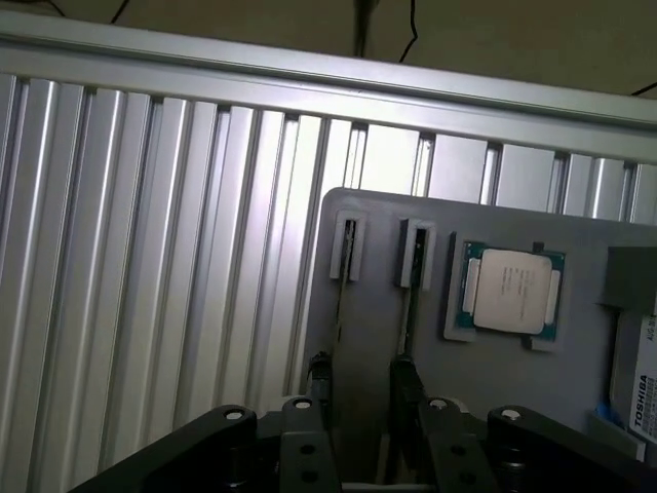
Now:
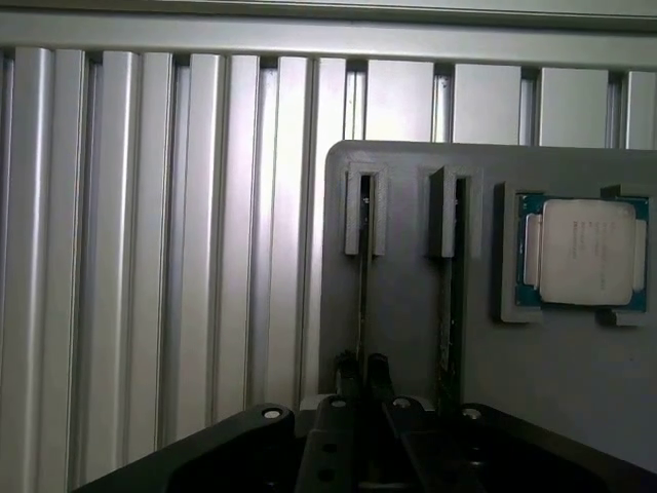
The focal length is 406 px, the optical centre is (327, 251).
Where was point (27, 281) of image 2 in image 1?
[90, 269]
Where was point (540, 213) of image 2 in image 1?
[480, 258]
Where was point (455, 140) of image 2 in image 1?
[428, 194]
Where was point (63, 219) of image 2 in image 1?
[121, 224]
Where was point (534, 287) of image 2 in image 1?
[470, 314]
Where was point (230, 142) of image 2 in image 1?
[255, 177]
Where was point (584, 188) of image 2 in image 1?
[522, 243]
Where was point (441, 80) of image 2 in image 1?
[426, 143]
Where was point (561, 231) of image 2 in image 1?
[495, 275]
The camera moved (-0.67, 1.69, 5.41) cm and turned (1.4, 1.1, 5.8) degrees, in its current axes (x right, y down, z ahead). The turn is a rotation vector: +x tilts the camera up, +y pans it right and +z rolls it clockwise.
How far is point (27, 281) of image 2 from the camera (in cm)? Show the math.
Same point in image 1: (90, 269)
Lens distortion: small
With the camera's turn undone = (90, 269) rotated by (-1.4, -1.1, -5.8) degrees = (83, 304)
Shift in x = 83 - 27 = 56 px
Pixels from centre = 83 - 327 = -244 px
Depth = (focal length * move right - pixels from centre * move ahead) / shift = (406 * (-0.67) - (-244) * 5.41) / 56 = (-272.02 - (-1320.04)) / 56 = 1048.02 / 56 = 18.7 cm
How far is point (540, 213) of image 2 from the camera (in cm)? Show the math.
Same point in image 1: (480, 258)
Lens distortion: small
With the camera's turn undone = (480, 258) rotated by (-1.4, -1.1, -5.8) degrees = (472, 253)
Shift in x = 472 - 540 = -68 px
Pixels from centre = 472 - 327 = 145 px
Depth = (focal length * move right - pixels from centre * move ahead) / shift = (406 * (-0.67) - 145 * 5.41) / (-68) = (-272.02 - 784.45) / (-68) = -1056.47 / (-68) = 15.5 cm
